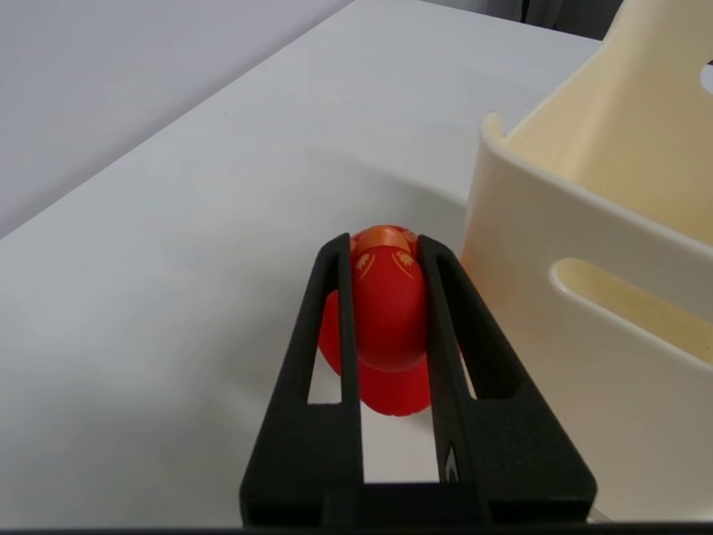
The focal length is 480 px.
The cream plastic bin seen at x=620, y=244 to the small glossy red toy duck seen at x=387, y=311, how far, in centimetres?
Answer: Approx. 5.1 centimetres
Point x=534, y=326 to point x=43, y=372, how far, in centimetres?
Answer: Approx. 20.9 centimetres
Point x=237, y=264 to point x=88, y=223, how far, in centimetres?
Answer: Approx. 9.9 centimetres
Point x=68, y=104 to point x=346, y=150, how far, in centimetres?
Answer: Approx. 16.8 centimetres
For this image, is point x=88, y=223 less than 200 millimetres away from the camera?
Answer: No
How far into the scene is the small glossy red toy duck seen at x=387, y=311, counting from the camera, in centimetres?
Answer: Approx. 11.5 centimetres
